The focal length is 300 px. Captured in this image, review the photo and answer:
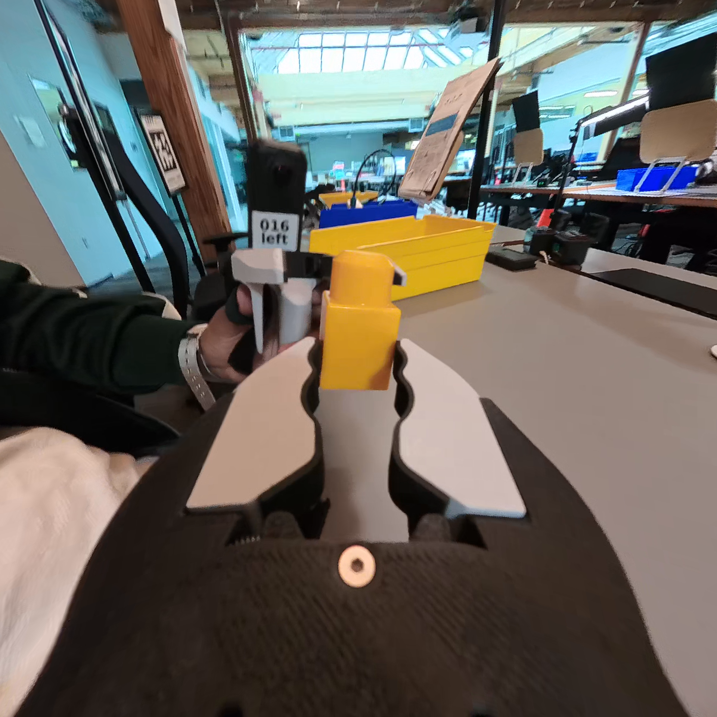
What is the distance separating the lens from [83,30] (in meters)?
3.78

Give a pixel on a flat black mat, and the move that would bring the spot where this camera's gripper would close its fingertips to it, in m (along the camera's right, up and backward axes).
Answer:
[659, 288], offset (0.494, 0.107, -0.347)

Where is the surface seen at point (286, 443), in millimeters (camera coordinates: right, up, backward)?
(-18, -22, -77)

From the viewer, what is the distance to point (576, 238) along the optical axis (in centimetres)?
60.8

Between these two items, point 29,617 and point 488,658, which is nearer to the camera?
point 488,658

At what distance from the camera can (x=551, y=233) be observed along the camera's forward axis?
67.1 cm

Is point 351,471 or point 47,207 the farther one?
point 47,207

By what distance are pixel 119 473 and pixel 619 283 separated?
0.74m

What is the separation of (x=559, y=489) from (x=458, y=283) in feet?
1.78

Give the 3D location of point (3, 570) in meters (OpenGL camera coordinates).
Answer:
(-0.184, -0.110, -0.156)

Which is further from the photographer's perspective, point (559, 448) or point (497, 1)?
point (497, 1)

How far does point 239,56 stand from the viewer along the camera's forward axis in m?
4.46

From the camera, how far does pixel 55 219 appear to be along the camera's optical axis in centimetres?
306.4

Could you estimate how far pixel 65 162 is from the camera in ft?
10.91

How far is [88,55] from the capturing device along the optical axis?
3.83m

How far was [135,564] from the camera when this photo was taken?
5.4cm

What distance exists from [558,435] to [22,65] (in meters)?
5.24

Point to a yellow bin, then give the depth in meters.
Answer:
(407, 248), 0.467 meters

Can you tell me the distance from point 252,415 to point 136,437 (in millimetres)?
324
